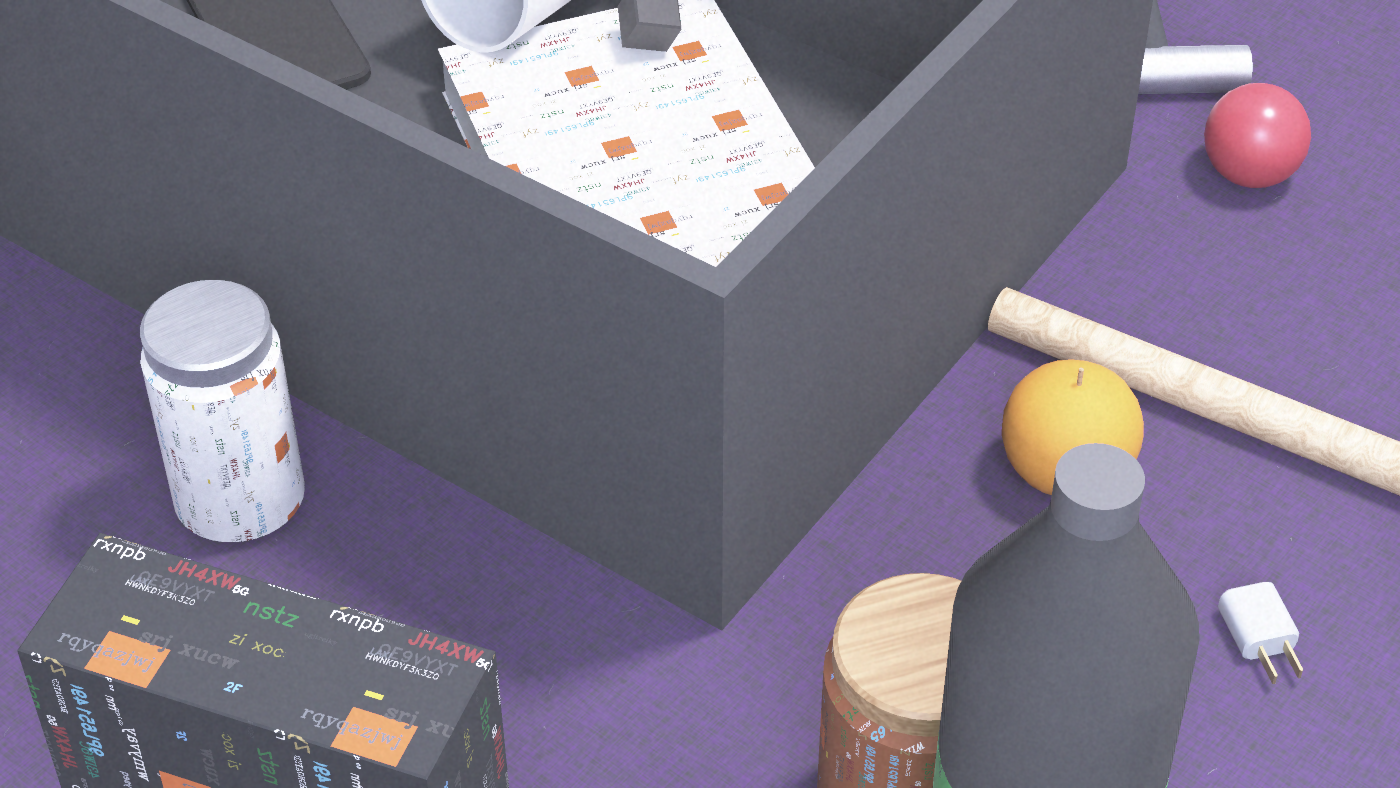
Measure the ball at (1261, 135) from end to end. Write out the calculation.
Actual size ≈ 5.6 cm
Edge pixels: (1204, 135), (1310, 135)
Size in the image = 1310 − 1204 = 106 px
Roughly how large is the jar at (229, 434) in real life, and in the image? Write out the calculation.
Actual size ≈ 13.1 cm
Edge pixels: (194, 282), (253, 538)
Size in the image = √((253 − 194)² + (538 − 282)²) = 263 px
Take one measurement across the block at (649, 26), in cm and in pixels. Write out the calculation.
Actual size ≈ 3.4 cm
Edge pixels: (620, 26), (680, 26)
Size in the image = 680 − 620 = 60 px
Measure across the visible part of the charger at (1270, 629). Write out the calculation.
Actual size ≈ 2.9 cm
Edge pixels: (1238, 647), (1291, 619)
Size in the image = √((1291 − 1238)² + (647 − 619)²) = 60 px
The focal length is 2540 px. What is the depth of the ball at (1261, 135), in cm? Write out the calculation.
Distance from the camera = focal length × actual size ÷ size in the image = 2540 × 5.6 ÷ 106 = 134.2 cm
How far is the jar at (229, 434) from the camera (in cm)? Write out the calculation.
Distance from the camera = focal length × actual size ÷ size in the image = 2540 × 13.1 ÷ 263 = 126.5 cm
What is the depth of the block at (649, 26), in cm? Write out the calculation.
Distance from the camera = focal length × actual size ÷ size in the image = 2540 × 3.4 ÷ 60 = 143.9 cm
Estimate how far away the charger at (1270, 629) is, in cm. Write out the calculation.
Distance from the camera = focal length × actual size ÷ size in the image = 2540 × 2.9 ÷ 60 = 122.8 cm
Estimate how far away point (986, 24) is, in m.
1.165
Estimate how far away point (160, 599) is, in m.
0.936
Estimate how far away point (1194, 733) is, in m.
1.161
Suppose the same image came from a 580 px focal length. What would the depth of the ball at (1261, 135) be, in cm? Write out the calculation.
Distance from the camera = focal length × actual size ÷ size in the image = 580 × 5.6 ÷ 106 = 30.6 cm
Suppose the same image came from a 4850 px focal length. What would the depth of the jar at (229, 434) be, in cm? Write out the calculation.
Distance from the camera = focal length × actual size ÷ size in the image = 4850 × 13.1 ÷ 263 = 241.6 cm
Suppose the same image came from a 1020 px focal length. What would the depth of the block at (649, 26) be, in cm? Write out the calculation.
Distance from the camera = focal length × actual size ÷ size in the image = 1020 × 3.4 ÷ 60 = 57.8 cm
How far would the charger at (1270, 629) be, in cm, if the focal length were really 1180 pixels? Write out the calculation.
Distance from the camera = focal length × actual size ÷ size in the image = 1180 × 2.9 ÷ 60 = 57.0 cm
